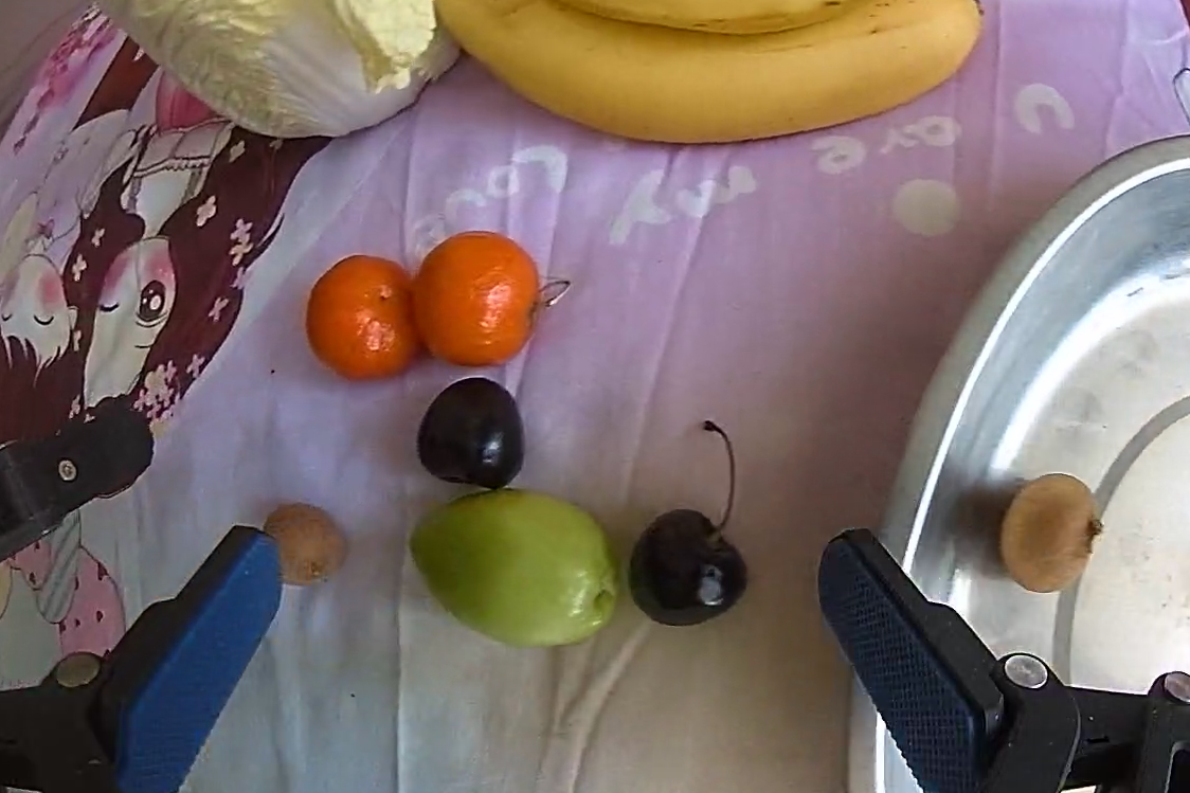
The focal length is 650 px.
<question>What's the grasp width for the stemless cherry at (472, 432)? Use inches. Answer in a sentence.</question>
<answer>To fit around the stemless cherry at (472, 432), the fingers should spread 1.1 inches.</answer>
<question>Let me know the depth of the shiny round steel tray at (1063, 273). Use inches. Answer in a sentence.</question>
<answer>Looking through the camera, the shiny round steel tray at (1063, 273) is about 4.5 inches away.</answer>
<question>Need depth of the glossy dark cherry at (687, 575) from the camera. Use inches. Answer in a sentence.</question>
<answer>The distance from the camera to the glossy dark cherry at (687, 575) is 5.4 inches.</answer>
<question>Which lies at the greater depth: the green fruit at (518, 575) or the small rough brown longan at (308, 543)? Answer in a sentence.</question>
<answer>Between the green fruit at (518, 575) and the small rough brown longan at (308, 543), the more distant from the lens is the small rough brown longan.</answer>
<question>So how far away from us is the cartoon-printed bedsheet at (639, 781) in this picture? Use inches. Tell me briefly.</question>
<answer>The depth of the cartoon-printed bedsheet at (639, 781) is 5.5 inches.</answer>
<question>Please report the distance between the lens and the stemless cherry at (472, 432). Use inches. Answer in a sentence.</question>
<answer>The stemless cherry at (472, 432) lies at roughly 6.5 inches from the camera.</answer>
